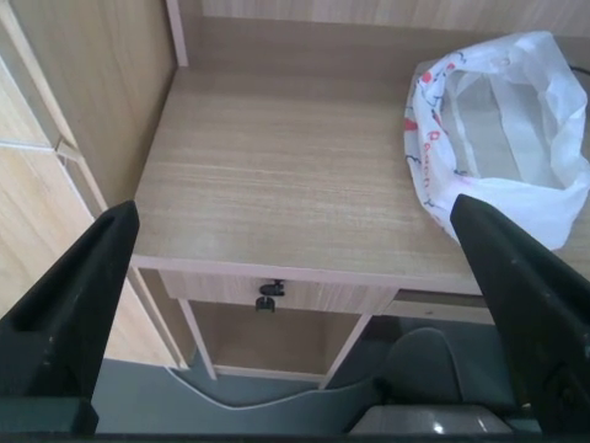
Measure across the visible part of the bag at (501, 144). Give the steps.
True size ≈ 22.9 cm
Opposite edges: (405, 154), (584, 136)
Size in the image = √((584 - 405)² + (154 - 136)²) = 180 px
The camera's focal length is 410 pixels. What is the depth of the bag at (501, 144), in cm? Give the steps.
Depth = focal length · true size / size in the image = 410 · 22.9 / 180 = 52.2 cm
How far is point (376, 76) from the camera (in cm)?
61.3
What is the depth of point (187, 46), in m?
0.59
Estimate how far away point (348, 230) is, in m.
0.46
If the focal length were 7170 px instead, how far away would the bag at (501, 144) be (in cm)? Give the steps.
Depth = focal length · true size / size in the image = 7170 · 22.9 / 180 = 912.2 cm
